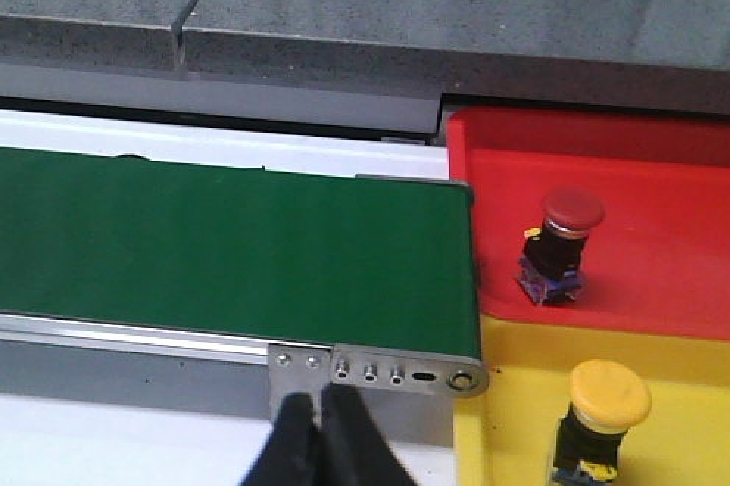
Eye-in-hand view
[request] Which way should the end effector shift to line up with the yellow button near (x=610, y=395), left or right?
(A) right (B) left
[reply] (A) right
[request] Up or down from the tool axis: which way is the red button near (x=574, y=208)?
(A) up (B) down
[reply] (B) down
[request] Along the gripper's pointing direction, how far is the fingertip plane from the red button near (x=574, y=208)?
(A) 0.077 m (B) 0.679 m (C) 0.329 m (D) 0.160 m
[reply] (C) 0.329 m
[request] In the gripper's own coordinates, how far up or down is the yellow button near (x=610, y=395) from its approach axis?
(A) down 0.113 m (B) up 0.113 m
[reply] (A) down 0.113 m
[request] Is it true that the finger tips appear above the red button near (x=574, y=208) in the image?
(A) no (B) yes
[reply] (A) no
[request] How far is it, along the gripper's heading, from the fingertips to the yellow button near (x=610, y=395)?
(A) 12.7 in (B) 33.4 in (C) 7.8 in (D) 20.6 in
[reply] (C) 7.8 in
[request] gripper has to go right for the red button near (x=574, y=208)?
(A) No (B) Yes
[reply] (B) Yes
